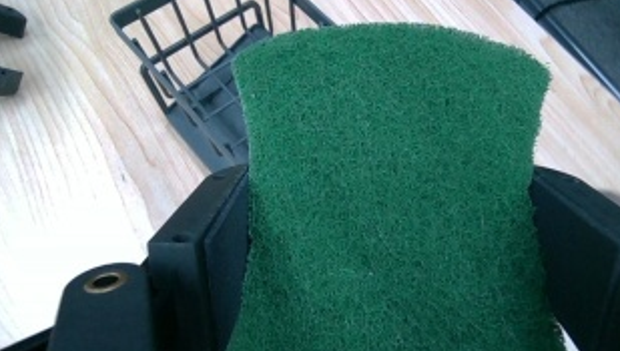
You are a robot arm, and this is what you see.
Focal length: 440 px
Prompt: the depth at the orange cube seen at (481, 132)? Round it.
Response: I can't spot any orange cube.

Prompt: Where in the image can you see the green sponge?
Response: (390, 231)

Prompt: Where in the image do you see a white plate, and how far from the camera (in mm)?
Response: The camera can't see the white plate from here.

